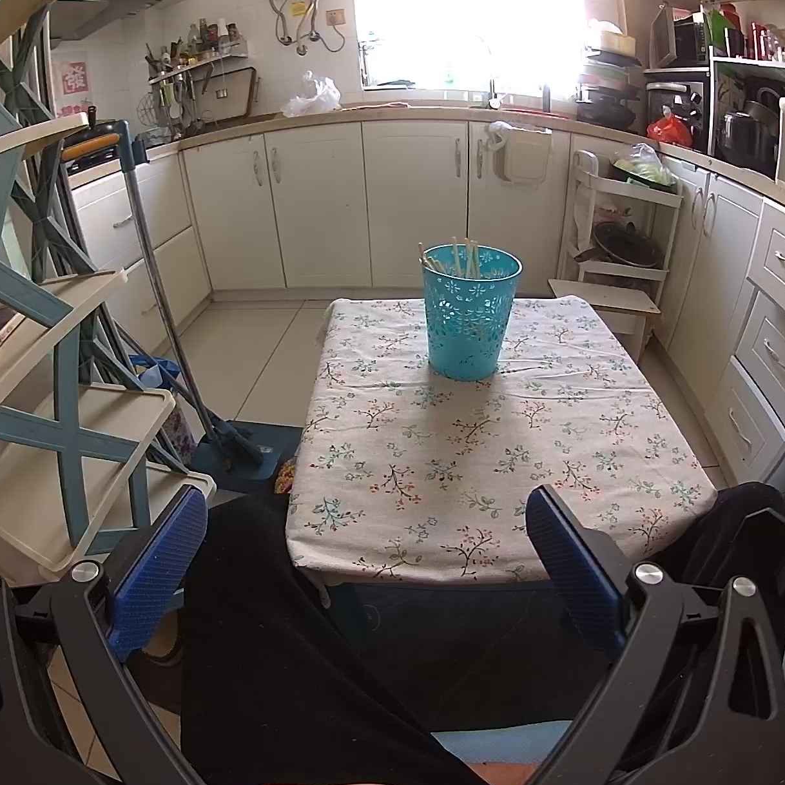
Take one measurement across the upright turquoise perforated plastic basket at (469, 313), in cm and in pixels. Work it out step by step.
Physical size ~ 11.0 cm
Opposite edges: (426, 317), (509, 311)
Size in pixels = sqrt((509 - 426)**2 + (317 - 311)**2) = 83 px
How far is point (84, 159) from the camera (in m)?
1.078
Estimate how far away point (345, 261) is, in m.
1.556
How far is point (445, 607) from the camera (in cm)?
67.2
